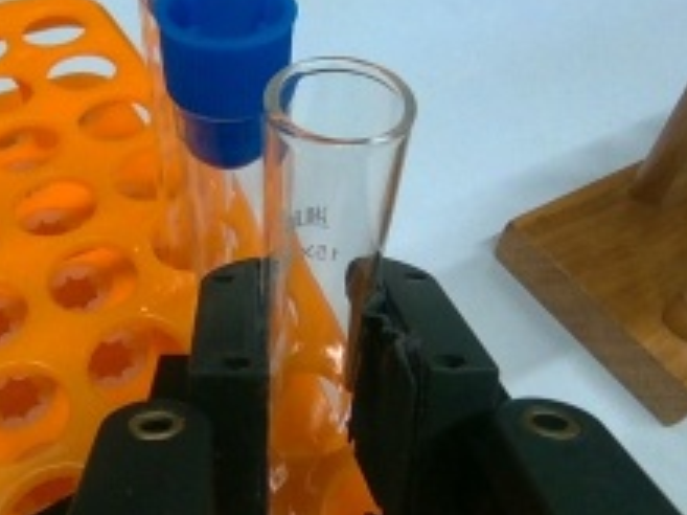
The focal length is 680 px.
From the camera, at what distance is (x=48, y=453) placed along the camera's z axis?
0.347 feet

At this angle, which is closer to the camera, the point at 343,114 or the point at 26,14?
the point at 343,114

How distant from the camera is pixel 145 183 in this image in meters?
0.153

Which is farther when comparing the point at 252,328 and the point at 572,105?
the point at 572,105

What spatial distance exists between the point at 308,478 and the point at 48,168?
99mm

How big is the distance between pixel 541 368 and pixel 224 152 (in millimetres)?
132

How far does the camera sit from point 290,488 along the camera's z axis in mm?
93

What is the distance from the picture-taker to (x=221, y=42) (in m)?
0.071

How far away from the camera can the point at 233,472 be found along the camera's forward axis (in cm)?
7.7

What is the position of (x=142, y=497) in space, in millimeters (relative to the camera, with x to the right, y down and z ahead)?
(-18, 21, 57)

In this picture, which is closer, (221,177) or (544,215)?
(221,177)

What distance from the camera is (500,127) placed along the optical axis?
0.850ft

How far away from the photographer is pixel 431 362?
7.6 centimetres

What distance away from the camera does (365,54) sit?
0.280 m

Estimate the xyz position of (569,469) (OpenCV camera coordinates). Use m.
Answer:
(0.021, 0.020, 0.066)

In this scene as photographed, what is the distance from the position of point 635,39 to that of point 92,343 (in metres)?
0.275

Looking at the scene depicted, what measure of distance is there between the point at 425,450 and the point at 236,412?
21 millimetres

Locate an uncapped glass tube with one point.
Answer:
[337, 186]
